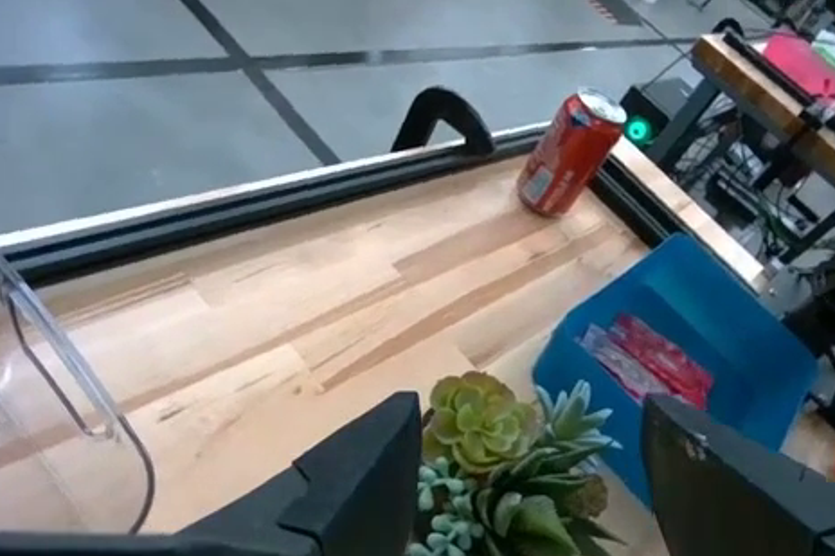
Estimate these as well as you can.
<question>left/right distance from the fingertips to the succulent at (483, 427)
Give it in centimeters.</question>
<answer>From here, 1.1 centimeters to the left.</answer>
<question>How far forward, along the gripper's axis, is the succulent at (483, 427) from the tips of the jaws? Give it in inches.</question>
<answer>That'd be 7.2 inches.</answer>
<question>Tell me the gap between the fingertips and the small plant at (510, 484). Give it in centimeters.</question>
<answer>The fingertips are 19.7 centimeters from the small plant at (510, 484).</answer>
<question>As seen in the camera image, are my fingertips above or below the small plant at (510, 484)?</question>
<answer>The fingertips appear above the small plant at (510, 484) in the camera image.</answer>
